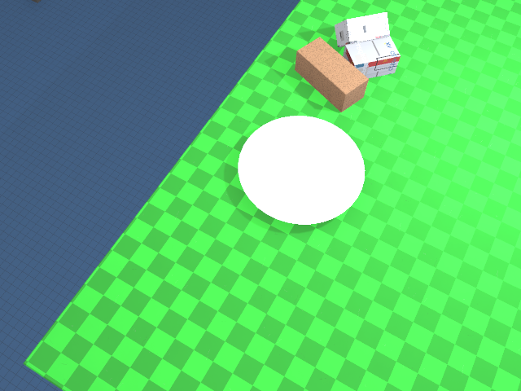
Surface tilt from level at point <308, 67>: 89°
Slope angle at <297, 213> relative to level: 19°
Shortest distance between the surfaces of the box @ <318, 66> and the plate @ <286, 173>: 2 in
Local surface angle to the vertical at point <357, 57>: 90°
